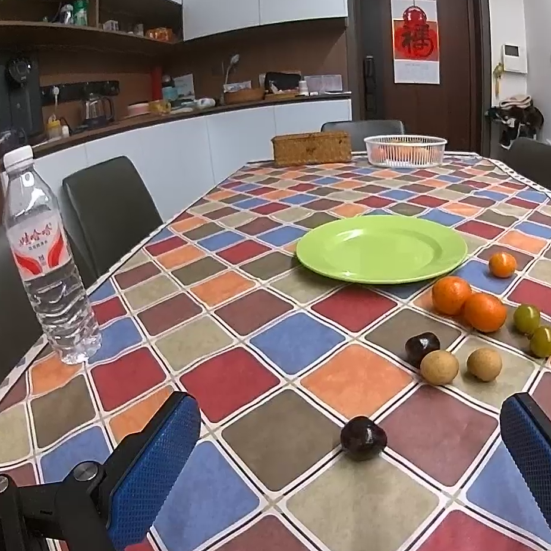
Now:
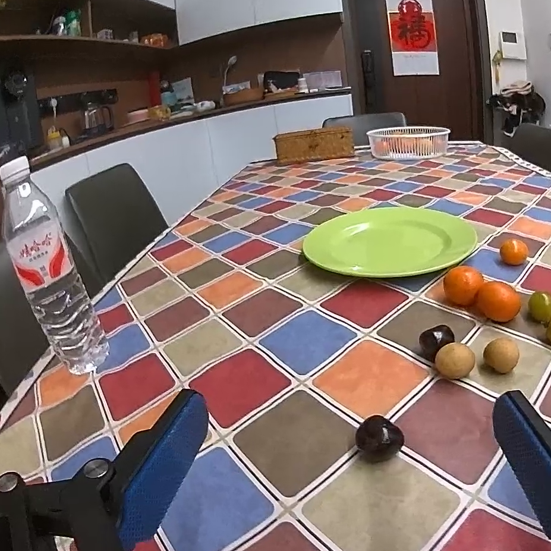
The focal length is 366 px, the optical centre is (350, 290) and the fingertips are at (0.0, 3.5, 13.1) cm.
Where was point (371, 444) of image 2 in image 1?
[355, 443]
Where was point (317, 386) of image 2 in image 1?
[305, 386]
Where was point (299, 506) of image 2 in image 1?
[284, 500]
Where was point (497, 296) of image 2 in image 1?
[484, 308]
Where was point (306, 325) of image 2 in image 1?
[297, 327]
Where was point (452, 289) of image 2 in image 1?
[439, 298]
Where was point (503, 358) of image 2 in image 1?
[485, 367]
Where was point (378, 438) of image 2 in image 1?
[362, 438]
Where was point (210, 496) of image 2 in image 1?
[199, 490]
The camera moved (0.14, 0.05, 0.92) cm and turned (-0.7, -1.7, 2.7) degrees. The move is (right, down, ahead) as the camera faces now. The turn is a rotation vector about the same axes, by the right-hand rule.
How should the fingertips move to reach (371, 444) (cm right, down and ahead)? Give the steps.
In image 1: (355, 443)
Lens distortion: small
Without the rotation = (355, 443) rotated by (0.7, 1.7, -2.7) degrees = (373, 437)
Shift in y = 437 - 444 = -7 px, too small to triangulate
Depth by eye ≈ 20.0 cm
Right of the camera ≈ 1.2 cm
Down from the camera ≈ 8.9 cm
Offset = (right, down, depth) - fingertips = (1.2, 8.9, 20.0) - (0.0, 3.5, 13.1) = (1.2, 5.4, 6.9) cm
Between the fingers? no
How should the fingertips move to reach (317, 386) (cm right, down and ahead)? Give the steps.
In image 1: (305, 386)
Lens distortion: small
Without the rotation = (305, 386) rotated by (0.7, 1.7, -2.7) degrees = (321, 383)
Shift in x = 321 - 317 = 4 px, too small to triangulate
Depth by eye ≈ 27.0 cm
Right of the camera = (x - centre x) * depth / focal length = (317 - 350) * 27.0 / 366 = -2.4 cm
Down from the camera = (y - centre y) * depth / focal length = (386 - 290) * 27.0 / 366 = 7.1 cm
Offset = (right, down, depth) - fingertips = (-2.4, 7.1, 27.0) - (0.0, 3.5, 13.1) = (-2.4, 3.6, 13.9) cm
Between the fingers? no
